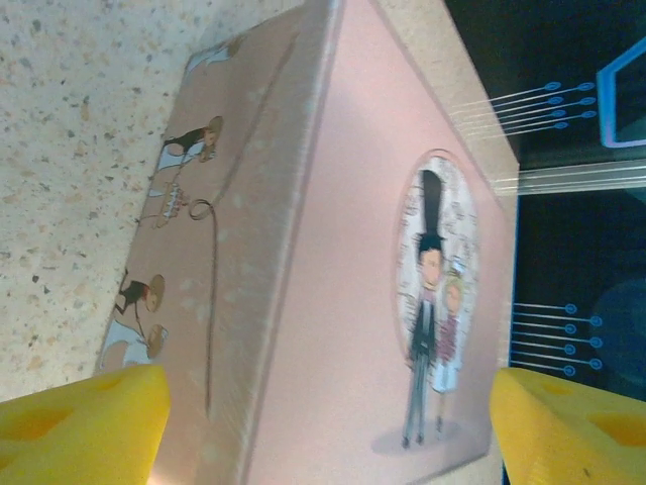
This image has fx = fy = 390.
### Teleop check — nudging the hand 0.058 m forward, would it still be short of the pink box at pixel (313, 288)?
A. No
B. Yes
A

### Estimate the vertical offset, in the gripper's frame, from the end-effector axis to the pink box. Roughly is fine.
0.01 m up

